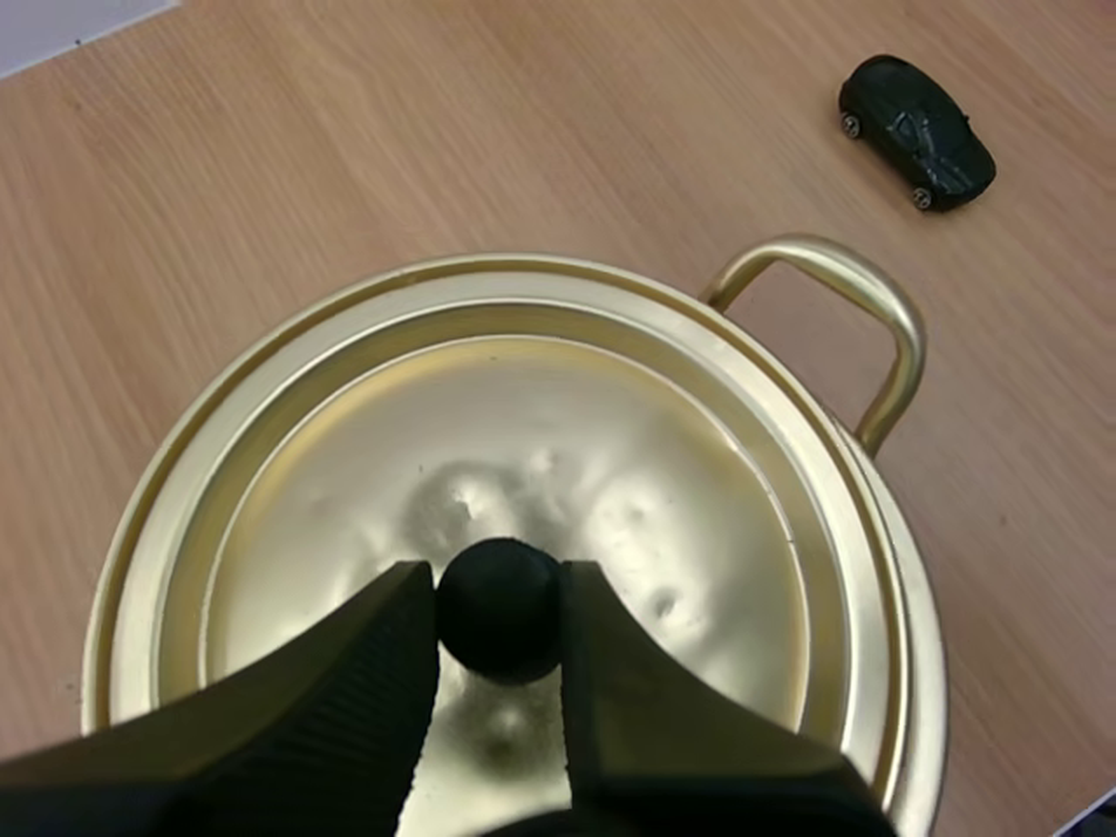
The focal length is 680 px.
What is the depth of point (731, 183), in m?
0.27
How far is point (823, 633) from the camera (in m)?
0.15
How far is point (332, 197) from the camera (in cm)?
27.0
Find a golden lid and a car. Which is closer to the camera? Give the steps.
Golden lid: at (522, 454), depth ≈ 15.4 cm
Car: at (914, 133), depth ≈ 24.9 cm
Depths: 15.4 < 24.9
Answer: golden lid
